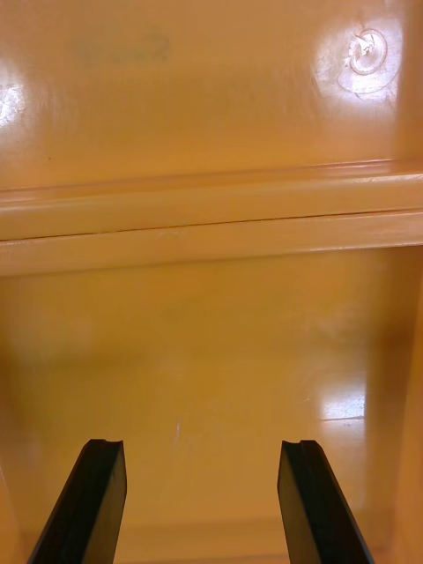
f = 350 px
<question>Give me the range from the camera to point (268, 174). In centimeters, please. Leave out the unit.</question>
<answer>20.1</answer>
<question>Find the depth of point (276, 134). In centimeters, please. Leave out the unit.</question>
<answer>19.4</answer>
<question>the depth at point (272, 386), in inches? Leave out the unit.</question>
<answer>9.5</answer>
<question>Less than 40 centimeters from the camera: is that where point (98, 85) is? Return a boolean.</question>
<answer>true</answer>
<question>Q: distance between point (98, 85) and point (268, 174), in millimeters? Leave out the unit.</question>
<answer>105</answer>
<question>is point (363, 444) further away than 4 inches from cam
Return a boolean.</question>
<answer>true</answer>
